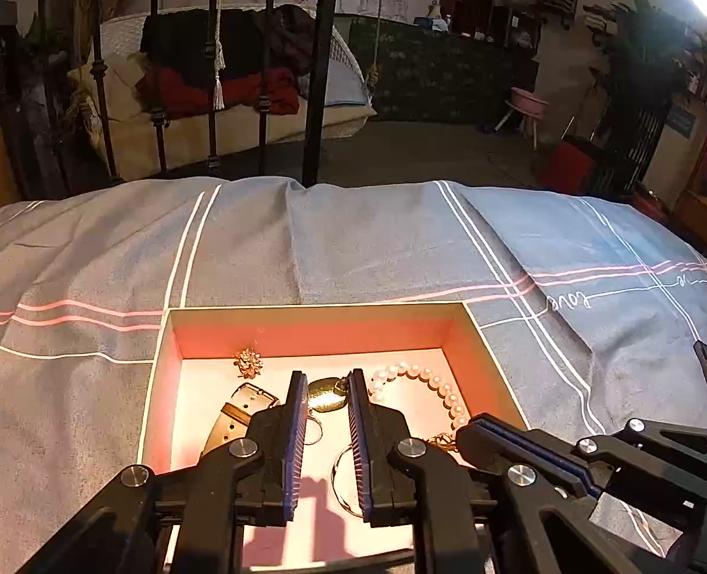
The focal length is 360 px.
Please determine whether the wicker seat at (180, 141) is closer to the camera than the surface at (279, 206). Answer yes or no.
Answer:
no
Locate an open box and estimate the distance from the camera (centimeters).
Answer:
(491, 367), 20.6 centimeters
